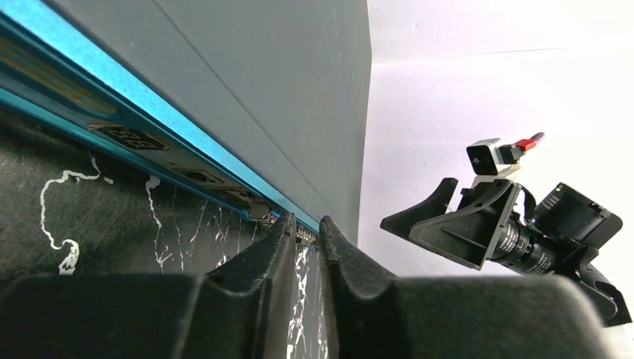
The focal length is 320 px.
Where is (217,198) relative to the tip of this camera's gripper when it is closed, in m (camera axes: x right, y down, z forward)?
(-0.041, -0.010, 0.002)

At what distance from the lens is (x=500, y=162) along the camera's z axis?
1.272 feet

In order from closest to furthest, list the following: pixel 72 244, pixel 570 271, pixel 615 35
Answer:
1. pixel 72 244
2. pixel 570 271
3. pixel 615 35

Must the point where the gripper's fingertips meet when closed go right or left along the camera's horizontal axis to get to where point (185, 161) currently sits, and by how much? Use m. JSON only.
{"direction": "left", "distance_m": 0.036}

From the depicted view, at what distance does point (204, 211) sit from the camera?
0.515ft

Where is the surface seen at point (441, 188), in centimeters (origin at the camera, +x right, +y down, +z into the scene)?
(17.4, 0.8, 43.0)

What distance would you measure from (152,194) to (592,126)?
3.025 feet

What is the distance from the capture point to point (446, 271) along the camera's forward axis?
793 mm

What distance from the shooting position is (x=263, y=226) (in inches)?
8.95

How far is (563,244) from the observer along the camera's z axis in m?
0.37

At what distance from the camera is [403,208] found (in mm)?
826

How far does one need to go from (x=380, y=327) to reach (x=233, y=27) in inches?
3.36

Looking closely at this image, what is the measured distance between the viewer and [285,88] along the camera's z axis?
0.13 meters

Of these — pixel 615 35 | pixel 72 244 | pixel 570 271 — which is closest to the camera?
pixel 72 244

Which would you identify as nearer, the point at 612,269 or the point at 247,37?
the point at 247,37

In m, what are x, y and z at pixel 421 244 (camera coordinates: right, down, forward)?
(0.113, 0.063, 0.332)

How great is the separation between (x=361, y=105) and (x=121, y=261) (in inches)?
13.01

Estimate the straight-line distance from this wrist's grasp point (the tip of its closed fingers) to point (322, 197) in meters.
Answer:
0.06

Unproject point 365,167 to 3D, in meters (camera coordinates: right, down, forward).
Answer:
(0.143, -0.041, 0.854)

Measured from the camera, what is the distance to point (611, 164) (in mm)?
704

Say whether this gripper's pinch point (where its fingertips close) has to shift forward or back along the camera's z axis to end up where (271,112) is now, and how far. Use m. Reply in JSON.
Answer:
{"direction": "back", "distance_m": 0.028}

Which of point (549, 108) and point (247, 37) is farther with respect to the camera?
point (549, 108)

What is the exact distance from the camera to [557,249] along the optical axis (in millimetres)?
376

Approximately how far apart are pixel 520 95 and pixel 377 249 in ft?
1.67

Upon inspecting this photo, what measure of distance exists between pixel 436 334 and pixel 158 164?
10.7 cm

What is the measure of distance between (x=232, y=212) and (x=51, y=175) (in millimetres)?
103

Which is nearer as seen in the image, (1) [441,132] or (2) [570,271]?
(2) [570,271]
